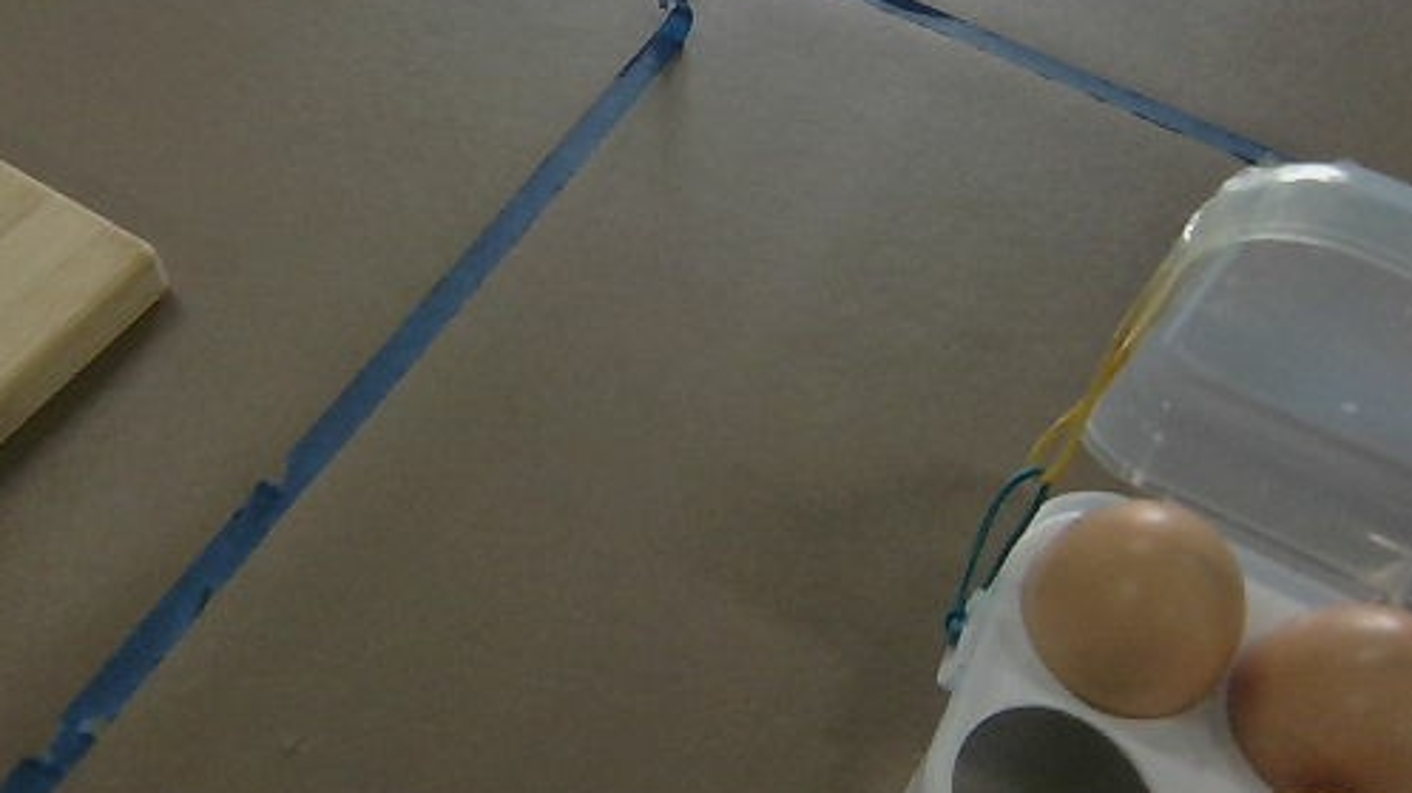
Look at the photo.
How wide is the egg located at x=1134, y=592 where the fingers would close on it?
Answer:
1.8 in
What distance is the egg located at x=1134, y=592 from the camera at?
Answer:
11.0 in
